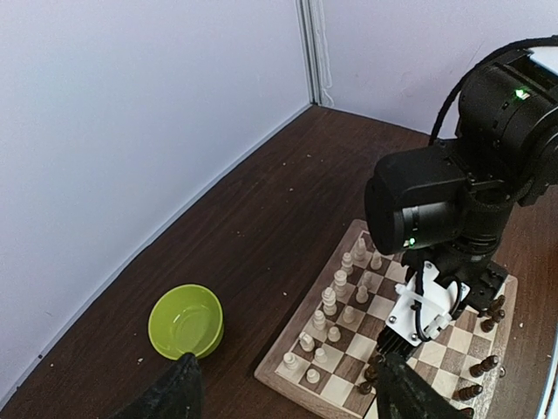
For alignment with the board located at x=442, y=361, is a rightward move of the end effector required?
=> Yes
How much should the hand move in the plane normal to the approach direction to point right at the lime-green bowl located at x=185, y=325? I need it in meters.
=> It's 0.155m to the left and 0.223m down in the gripper's frame.
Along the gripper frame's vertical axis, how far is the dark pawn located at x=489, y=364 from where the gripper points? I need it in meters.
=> The gripper's vertical error to the dark pawn located at x=489, y=364, expressed in its own frame, is 0.160m down.
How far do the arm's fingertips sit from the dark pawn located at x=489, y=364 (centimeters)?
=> approx 28.9cm
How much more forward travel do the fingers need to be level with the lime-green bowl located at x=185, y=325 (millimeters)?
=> Approximately 235mm.
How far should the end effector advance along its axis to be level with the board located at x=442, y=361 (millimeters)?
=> Approx. 138mm.
